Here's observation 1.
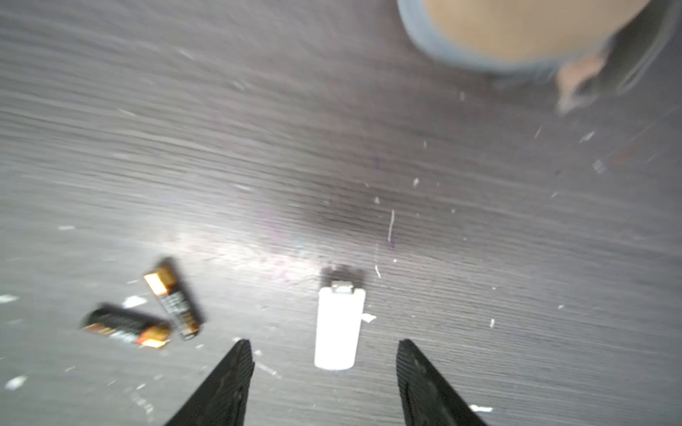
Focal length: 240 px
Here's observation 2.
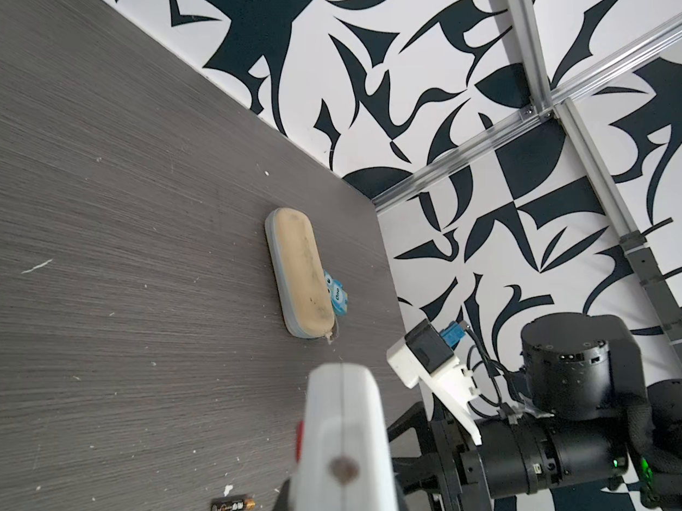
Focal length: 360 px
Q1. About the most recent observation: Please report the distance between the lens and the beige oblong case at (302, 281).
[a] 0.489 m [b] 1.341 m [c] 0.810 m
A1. a

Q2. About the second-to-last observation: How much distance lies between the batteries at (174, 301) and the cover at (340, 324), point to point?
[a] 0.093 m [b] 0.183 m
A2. a

